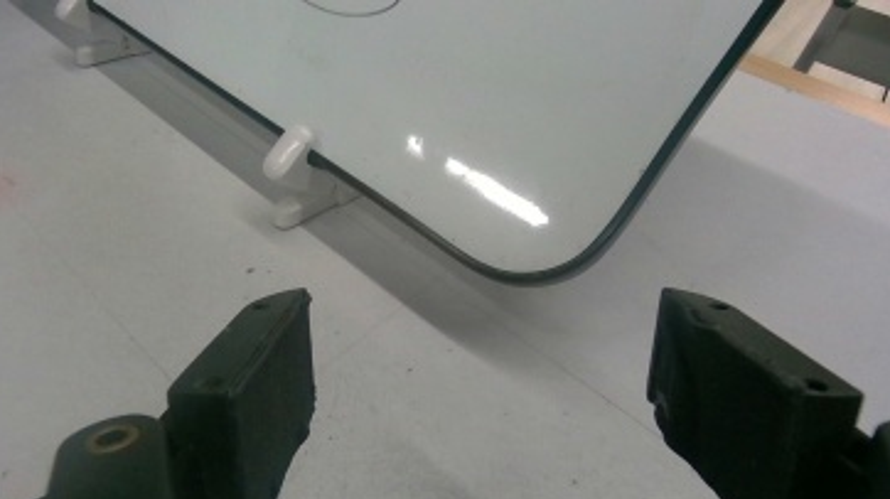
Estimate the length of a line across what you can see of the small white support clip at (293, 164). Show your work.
Real size ≈ 3.4 cm
Endpoints: (280, 135), (317, 213)
Size in the image = sqrt((317 - 280)^2 + (213 - 135)^2) = 86 px
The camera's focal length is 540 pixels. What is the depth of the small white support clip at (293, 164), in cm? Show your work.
Depth = focal length * real size / size in the image = 540 * 3.4 / 86 = 21.3 cm
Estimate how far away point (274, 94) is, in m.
0.206
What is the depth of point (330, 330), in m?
0.182
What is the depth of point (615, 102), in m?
0.159
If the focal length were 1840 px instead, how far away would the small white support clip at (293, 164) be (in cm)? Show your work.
Depth = focal length * real size / size in the image = 1840 * 3.4 / 86 = 72.7 cm
